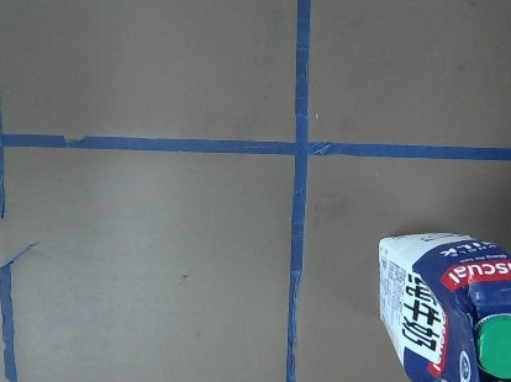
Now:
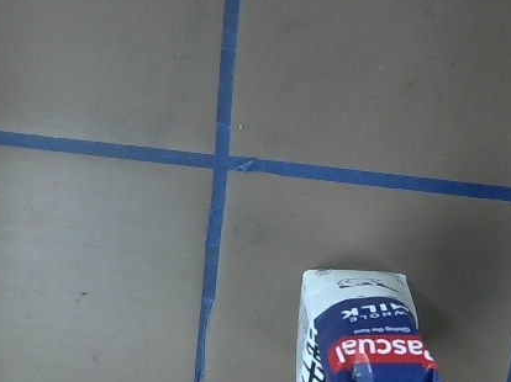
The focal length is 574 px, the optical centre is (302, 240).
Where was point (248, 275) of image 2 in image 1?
[330, 247]
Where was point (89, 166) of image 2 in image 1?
[186, 162]
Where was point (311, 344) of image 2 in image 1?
[412, 286]
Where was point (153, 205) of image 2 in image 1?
[244, 191]
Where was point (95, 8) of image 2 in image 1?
[187, 23]
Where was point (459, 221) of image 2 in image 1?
out of view
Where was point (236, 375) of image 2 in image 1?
[324, 339]
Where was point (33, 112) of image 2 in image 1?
[136, 118]
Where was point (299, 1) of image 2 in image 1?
[362, 4]
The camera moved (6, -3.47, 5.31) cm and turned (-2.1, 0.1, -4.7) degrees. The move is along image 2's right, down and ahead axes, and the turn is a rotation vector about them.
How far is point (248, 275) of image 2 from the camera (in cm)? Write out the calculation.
Same point in image 1: (330, 247)
Lens distortion: small
Without the rotation = (330, 247) rotated by (2.1, -0.1, 4.7) degrees = (329, 228)
Disparity in x = 329 − 248 = 81 px
Pixels from centre = 329 − 302 = 27 px
Depth = (focal length × move right − pixels from centre × move ahead) ÷ disparity = (574 × 6 − 27 × 5.31) ÷ 81 = (3444 − 143.37) ÷ 81 = 3300.63 ÷ 81 = 40.7 cm
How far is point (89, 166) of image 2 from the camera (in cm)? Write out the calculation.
Same point in image 1: (186, 162)
Lens distortion: small
Without the rotation = (186, 162) rotated by (2.1, -0.1, 4.7) degrees = (192, 131)
Disparity in x = 192 − 89 = 103 px
Pixels from centre = 192 − 302 = -110 px
Depth = (focal length × move right − pixels from centre × move ahead) ÷ disparity = (574 × 6 − (-110) × 5.31) ÷ 103 = (3444 − (-584.1)) ÷ 103 = 4028.1 ÷ 103 = 39.1 cm
